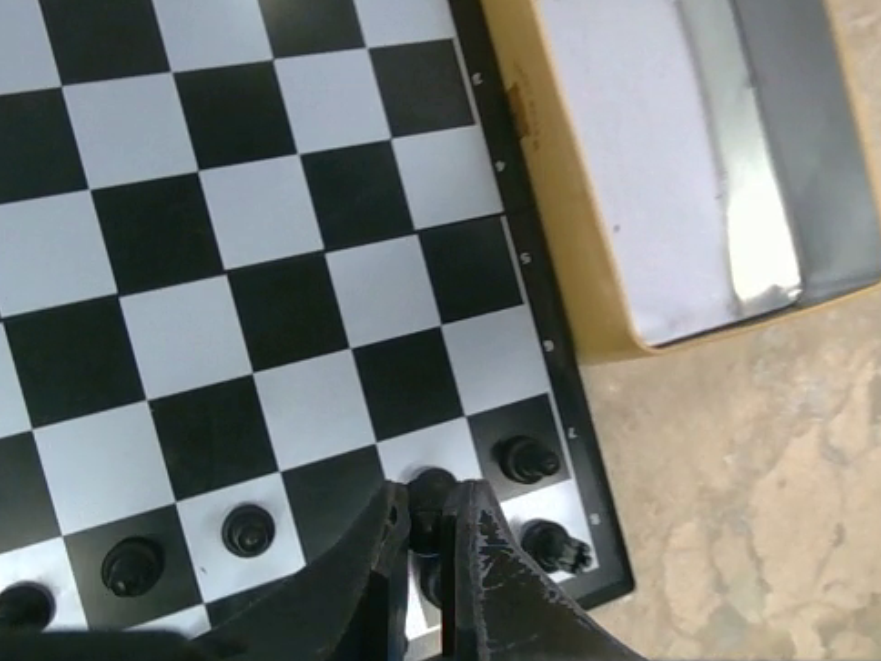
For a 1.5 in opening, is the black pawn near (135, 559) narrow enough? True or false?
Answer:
True
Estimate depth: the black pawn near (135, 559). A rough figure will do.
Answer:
22 cm
